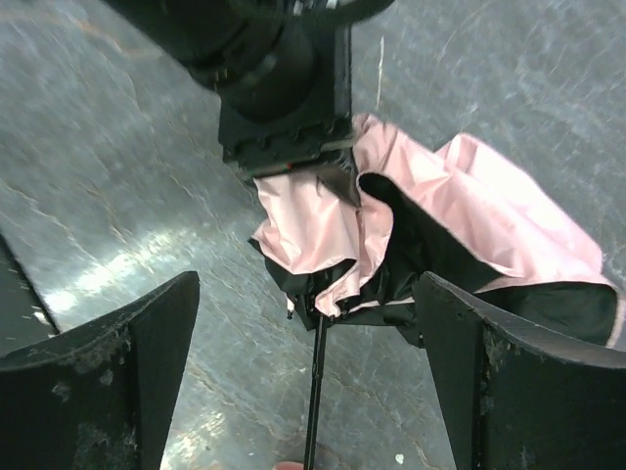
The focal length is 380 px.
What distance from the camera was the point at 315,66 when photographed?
0.195 m

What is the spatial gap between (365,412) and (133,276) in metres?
0.196

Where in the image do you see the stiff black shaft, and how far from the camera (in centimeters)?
[315, 393], 27.9 centimeters

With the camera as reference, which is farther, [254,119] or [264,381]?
[264,381]

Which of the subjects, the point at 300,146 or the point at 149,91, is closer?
the point at 300,146

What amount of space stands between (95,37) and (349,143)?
0.767 feet

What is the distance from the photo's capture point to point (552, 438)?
68 millimetres

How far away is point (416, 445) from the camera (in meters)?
0.287

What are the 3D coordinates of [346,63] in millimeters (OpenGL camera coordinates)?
(19, 95, -209)

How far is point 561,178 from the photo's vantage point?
342 millimetres

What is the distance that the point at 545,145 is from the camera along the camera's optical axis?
1.128ft

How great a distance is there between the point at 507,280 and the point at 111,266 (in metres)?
0.258

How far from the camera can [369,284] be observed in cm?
26.8

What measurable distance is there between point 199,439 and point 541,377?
255mm

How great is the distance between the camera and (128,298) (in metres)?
0.269

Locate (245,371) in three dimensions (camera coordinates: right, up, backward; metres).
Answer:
(-0.047, -0.097, -0.275)

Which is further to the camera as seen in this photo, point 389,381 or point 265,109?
point 389,381

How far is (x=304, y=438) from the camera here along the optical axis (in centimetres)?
27.5
